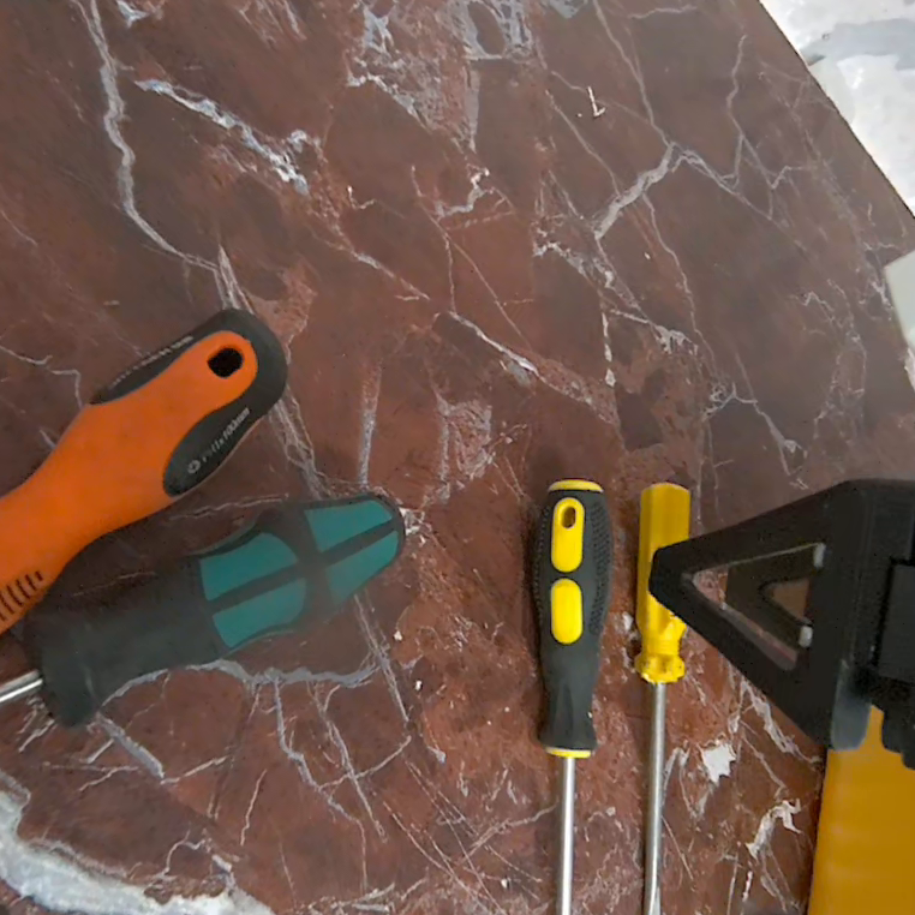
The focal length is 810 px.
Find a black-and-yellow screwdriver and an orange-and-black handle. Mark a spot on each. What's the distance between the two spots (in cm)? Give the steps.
Black-and-yellow screwdriver: pixel (576, 526), depth ≈ 26.2 cm
Orange-and-black handle: pixel (160, 426), depth ≈ 18.1 cm
Offset in the image plane ≈ 11.7 cm
Depth offset = 26.2 − 18.1 = 8.1 cm
Straight-line distance = √(offset in the image plane² + depth offset²) = √(11.7² + 8.1²) = 14.2 cm
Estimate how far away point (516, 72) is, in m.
0.313
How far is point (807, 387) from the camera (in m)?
0.405
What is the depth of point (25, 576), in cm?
17.0
